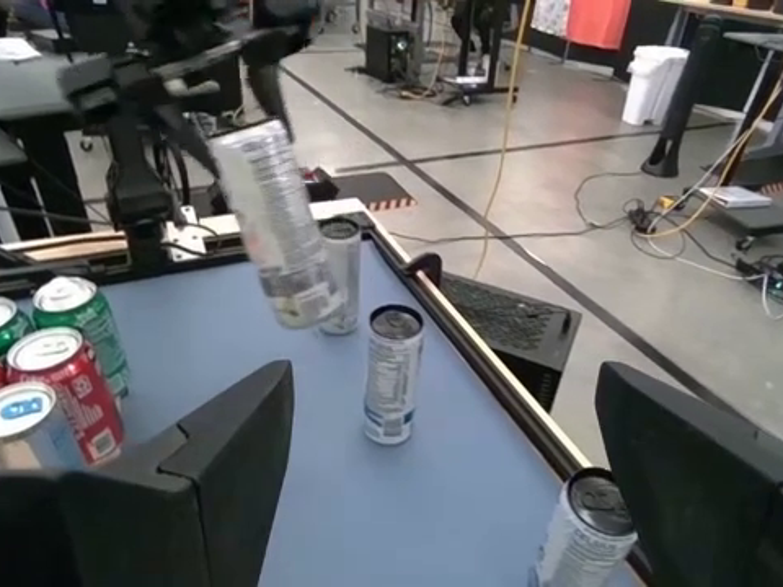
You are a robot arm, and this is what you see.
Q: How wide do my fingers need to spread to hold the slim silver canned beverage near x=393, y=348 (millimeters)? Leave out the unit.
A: 49
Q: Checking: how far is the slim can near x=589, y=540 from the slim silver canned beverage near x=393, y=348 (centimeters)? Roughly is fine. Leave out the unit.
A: 23
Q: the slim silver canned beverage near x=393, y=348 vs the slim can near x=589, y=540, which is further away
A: slim silver canned beverage
